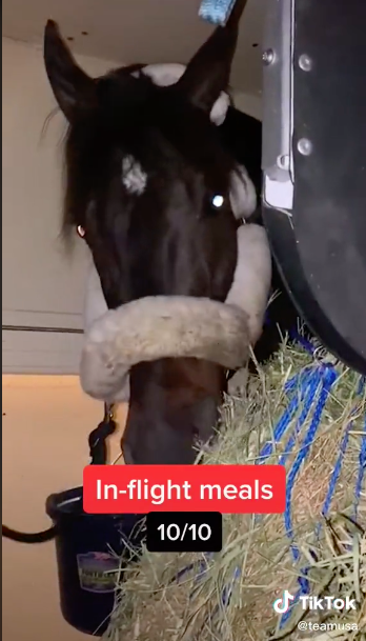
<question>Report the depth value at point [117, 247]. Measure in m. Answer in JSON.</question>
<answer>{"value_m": 1.916}</answer>
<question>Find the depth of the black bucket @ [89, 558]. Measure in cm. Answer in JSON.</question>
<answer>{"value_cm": 187.6}</answer>
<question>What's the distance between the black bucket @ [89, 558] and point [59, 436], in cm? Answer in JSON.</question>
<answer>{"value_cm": 23.8}</answer>
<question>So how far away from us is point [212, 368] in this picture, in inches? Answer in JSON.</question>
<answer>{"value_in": 72.4}</answer>
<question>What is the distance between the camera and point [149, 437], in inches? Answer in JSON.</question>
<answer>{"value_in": 72.7}</answer>
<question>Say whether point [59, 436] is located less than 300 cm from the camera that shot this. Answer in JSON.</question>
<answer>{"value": true}</answer>
